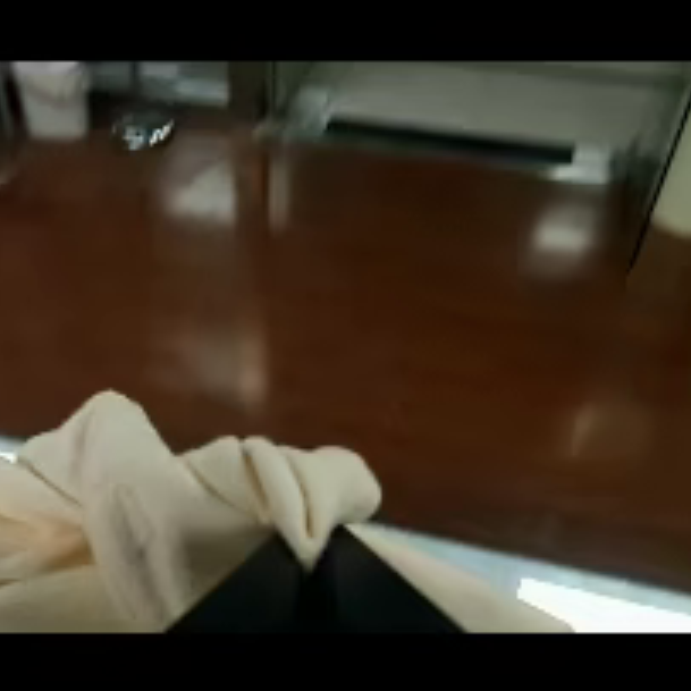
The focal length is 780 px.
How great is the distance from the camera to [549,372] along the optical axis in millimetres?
694

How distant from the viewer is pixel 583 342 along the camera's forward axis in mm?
727

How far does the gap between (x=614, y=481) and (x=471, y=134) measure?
55.4 cm

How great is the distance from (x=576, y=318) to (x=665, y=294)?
10.2 centimetres

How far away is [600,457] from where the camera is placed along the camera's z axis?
2.029ft

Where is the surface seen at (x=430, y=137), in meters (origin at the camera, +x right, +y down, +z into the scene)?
(0.106, -0.260, 1.006)

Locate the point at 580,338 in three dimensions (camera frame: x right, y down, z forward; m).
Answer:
(0.215, -0.006, 0.731)

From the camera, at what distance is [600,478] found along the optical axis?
0.60 metres

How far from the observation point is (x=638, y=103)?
1.04 meters

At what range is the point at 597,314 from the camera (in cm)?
75.9

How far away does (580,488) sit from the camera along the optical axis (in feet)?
1.95

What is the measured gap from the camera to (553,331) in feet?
2.42

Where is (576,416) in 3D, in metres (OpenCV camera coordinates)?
(0.190, 0.059, 0.652)

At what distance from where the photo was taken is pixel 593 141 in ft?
3.28

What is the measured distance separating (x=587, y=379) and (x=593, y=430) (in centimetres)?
6.2

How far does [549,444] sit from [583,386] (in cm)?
8.1
